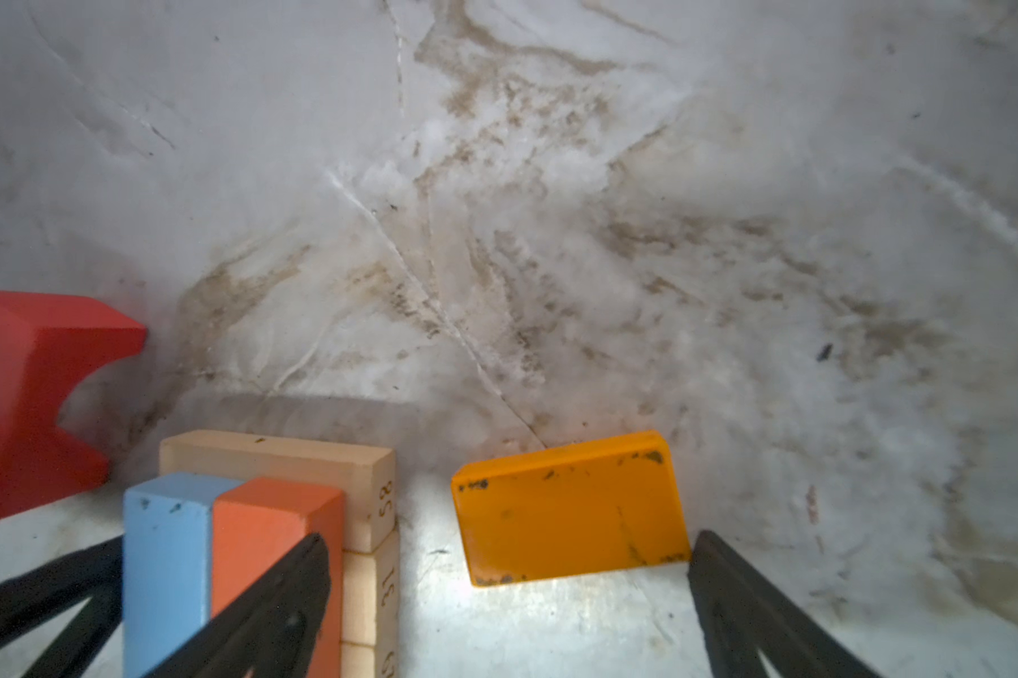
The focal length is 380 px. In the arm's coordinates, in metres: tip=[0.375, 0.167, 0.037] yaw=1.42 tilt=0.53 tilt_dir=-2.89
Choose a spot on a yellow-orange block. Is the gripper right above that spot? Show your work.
Yellow-orange block: at (568, 504)
Where the gripper would land: (512, 540)
Offset right in the picture ≈ 0.015 m
Offset up in the picture ≈ 0.009 m
Picture right, in the arm's axes = (cos(yaw), sin(yaw)) = (cos(1.42), sin(1.42)) = (0.150, 0.989)
Picture up, in the arm's axes = (-sin(yaw), cos(yaw)) = (-0.989, 0.150)
Move = offset right × picture right + offset up × picture up = 0.015 × (0.150, 0.989) + 0.009 × (-0.989, 0.150) = (-0.007, 0.016) m
Target = tip + move = (0.375, 0.167) + (-0.007, 0.016) = (0.368, 0.183) m
Length of the move = √((-0.007)² + 0.016²) = 0.017 m
Lined up (within 0.02 m)? 0.017 < 0.02, so yes
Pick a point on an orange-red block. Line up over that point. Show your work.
Orange-red block: at (262, 540)
Where the gripper would land: (512, 540)
Offset right in the picture ≈ -0.061 m
Offset up in the picture ≈ 0.002 m
Picture right, in the arm's axes = (cos(yaw), sin(yaw)) = (cos(1.42), sin(1.42)) = (0.150, 0.989)
Picture up, in the arm's axes = (-sin(yaw), cos(yaw)) = (-0.989, 0.150)
Move = offset right × picture right + offset up × picture up = -0.061 × (0.150, 0.989) + 0.002 × (-0.989, 0.150) = (-0.011, -0.060) m
Target = tip + move = (0.375, 0.167) + (-0.011, -0.060) = (0.364, 0.107) m
Length of the move = √((-0.011)² + (-0.060)²) = 0.061 m
Lined up already (within 0.02 m)? 0.061 ≥ 0.02, so no
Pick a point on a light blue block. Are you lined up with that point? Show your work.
Light blue block: at (163, 557)
Where the gripper would land: (512, 540)
Offset right in the picture ≈ -0.091 m
Offset up in the picture ≈ -0.005 m
Picture right, in the arm's axes = (cos(yaw), sin(yaw)) = (cos(1.42), sin(1.42)) = (0.150, 0.989)
Picture up, in the arm's axes = (-sin(yaw), cos(yaw)) = (-0.989, 0.150)
Move = offset right × picture right + offset up × picture up = -0.091 × (0.150, 0.989) + (-0.005) × (-0.989, 0.150) = (-0.009, -0.091) m
Target = tip + move = (0.375, 0.167) + (-0.009, -0.091) = (0.366, 0.076) m
Length of the move = √((-0.009)² + (-0.091)²) = 0.091 m
Lined up (within 0.02 m)? 0.091 ≥ 0.02, so no
